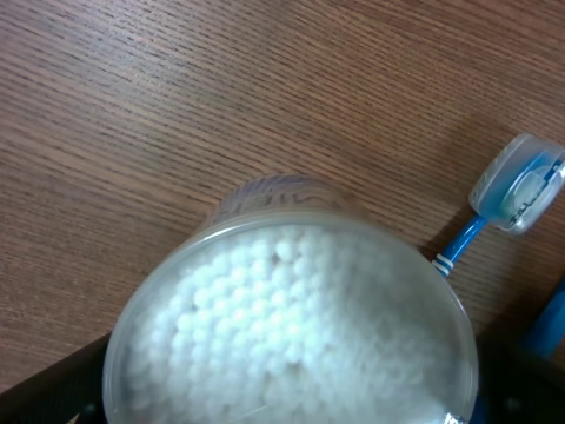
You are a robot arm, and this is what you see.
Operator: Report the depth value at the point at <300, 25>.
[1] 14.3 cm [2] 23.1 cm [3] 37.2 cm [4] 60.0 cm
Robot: [1] 14.3 cm
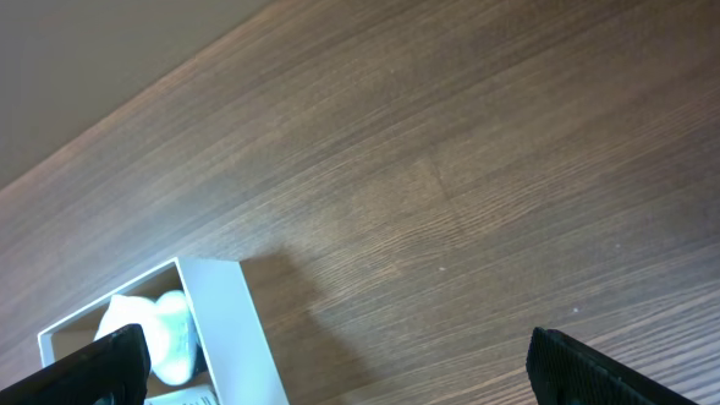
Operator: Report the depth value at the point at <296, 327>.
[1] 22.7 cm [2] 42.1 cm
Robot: [2] 42.1 cm
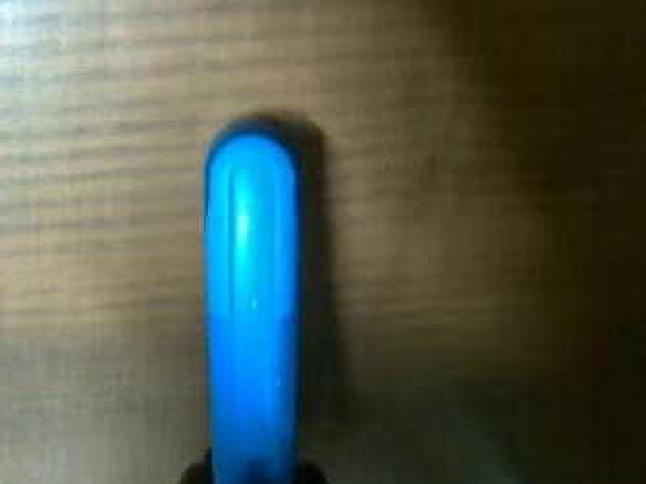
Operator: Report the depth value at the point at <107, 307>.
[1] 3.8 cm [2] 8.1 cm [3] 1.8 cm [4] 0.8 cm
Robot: [2] 8.1 cm
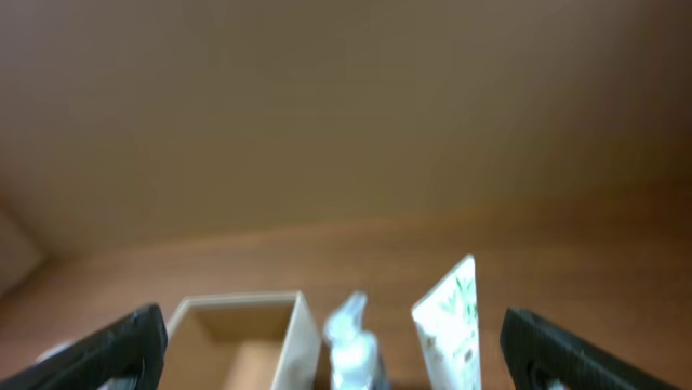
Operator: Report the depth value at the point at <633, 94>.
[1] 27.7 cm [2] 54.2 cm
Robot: [2] 54.2 cm
